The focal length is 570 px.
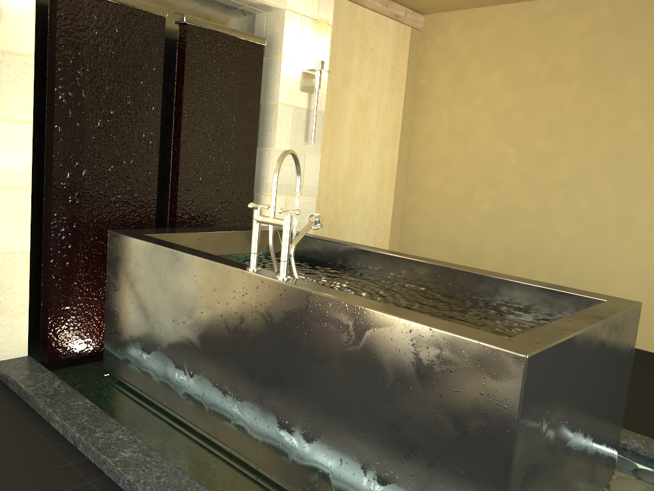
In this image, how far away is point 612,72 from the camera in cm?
432

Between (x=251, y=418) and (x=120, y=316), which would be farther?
(x=120, y=316)

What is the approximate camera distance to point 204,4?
3.63 m

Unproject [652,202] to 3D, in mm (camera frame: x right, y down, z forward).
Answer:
(2396, -254, 4170)

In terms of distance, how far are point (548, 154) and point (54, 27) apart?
3702 mm

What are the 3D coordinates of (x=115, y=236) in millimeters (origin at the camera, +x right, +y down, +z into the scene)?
(-1021, -3, 2740)

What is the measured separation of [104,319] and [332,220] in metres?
2.25

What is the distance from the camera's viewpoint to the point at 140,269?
2.59 m

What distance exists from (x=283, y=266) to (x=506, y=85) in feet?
11.9

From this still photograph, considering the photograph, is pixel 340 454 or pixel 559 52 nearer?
pixel 340 454

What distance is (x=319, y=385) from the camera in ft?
6.09

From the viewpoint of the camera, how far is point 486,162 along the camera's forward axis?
16.5 ft

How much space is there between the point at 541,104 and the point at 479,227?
45.9 inches

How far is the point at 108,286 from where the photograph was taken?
281cm

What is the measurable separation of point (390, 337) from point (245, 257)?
1.50 m

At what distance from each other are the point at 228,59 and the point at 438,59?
2.54 m

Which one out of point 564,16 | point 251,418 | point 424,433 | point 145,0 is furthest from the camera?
point 564,16

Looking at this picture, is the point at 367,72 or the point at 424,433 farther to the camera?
the point at 367,72

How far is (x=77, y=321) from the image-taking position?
3.03 metres

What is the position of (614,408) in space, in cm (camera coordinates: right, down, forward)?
(107, 63, 210)

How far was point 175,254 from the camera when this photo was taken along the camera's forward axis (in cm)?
240

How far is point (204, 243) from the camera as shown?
117 inches

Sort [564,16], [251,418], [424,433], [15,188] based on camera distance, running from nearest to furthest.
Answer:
[424,433], [251,418], [15,188], [564,16]
